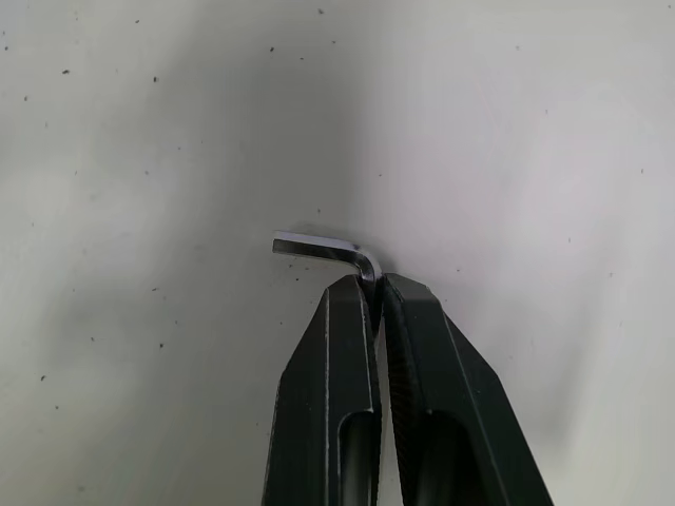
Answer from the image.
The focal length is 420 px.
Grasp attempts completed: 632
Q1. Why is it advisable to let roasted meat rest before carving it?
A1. Resting allows the juices to redistribute, so that less liquid is lost when the meat is carved.

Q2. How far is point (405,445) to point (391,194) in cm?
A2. 6.1

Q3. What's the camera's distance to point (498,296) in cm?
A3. 10.6

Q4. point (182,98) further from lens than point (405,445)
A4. Yes

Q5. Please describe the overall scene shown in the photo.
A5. A dark gripper extends upwards from the bottom of the view, holding a small, bent, shiny metal piece that resembles a hex key at its tips. Behind it lies a pale, plain surface scattered with small dark specks and crossed by soft shadows.

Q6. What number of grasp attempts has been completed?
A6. 632 grasp attempts.

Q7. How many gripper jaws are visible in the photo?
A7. Two gripper jaws are visible.

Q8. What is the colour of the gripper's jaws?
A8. The gripper's jaws are black.

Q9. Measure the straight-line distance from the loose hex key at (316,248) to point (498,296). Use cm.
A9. 4.8

